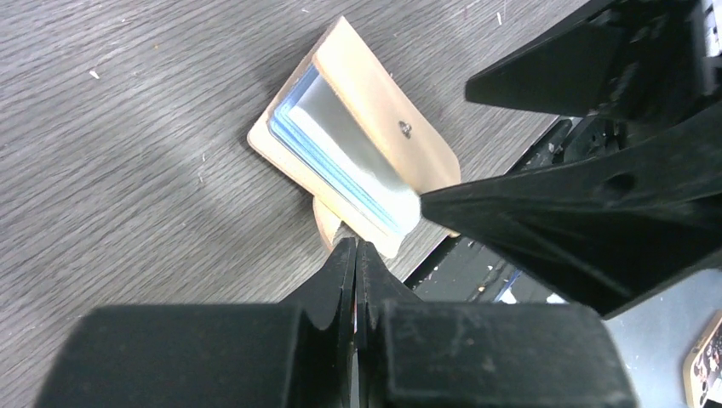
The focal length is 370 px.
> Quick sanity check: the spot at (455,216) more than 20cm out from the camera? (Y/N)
N
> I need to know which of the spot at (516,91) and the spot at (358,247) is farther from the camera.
the spot at (516,91)
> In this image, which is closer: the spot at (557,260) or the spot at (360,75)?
the spot at (557,260)
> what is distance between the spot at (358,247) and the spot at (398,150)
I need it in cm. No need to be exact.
5cm
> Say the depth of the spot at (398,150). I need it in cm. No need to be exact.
16cm
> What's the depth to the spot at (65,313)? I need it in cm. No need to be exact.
14cm
